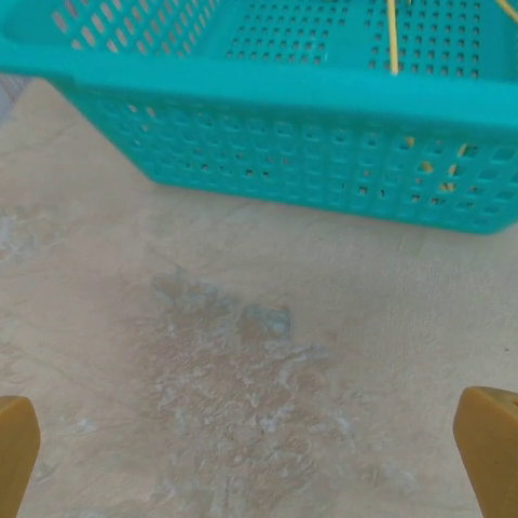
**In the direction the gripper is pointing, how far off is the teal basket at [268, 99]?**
0.059 m.

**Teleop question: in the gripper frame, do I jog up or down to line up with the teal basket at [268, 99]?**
Up.

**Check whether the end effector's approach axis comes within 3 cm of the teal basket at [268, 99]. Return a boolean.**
False

